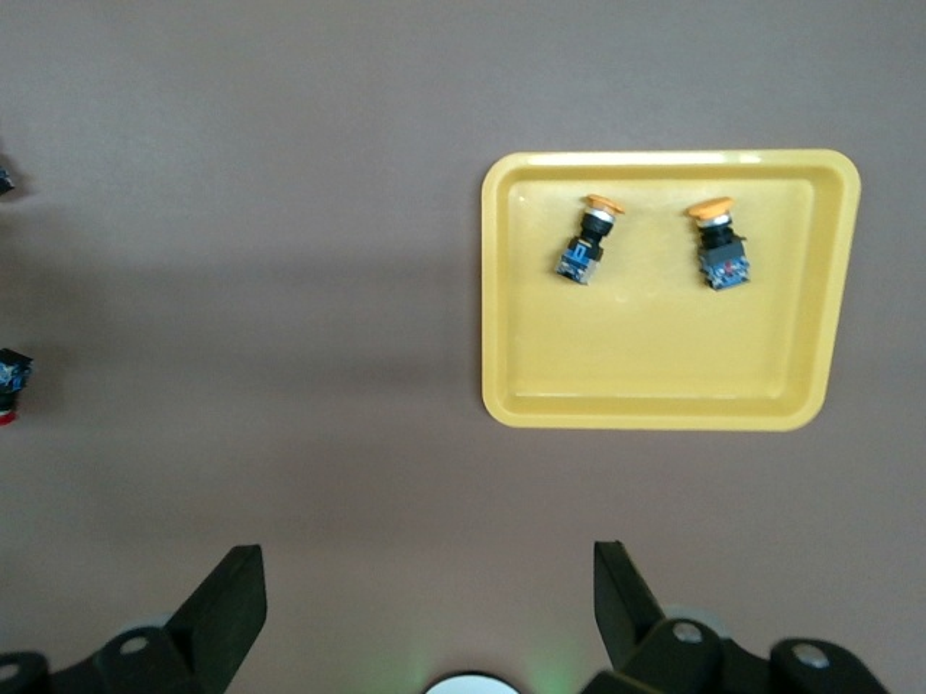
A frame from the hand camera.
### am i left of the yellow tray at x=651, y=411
Yes

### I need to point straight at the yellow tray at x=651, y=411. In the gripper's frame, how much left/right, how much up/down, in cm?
The gripper should go 20 centimeters right and 5 centimeters down.

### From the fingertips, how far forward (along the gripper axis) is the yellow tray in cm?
39 centimeters along the approach axis.

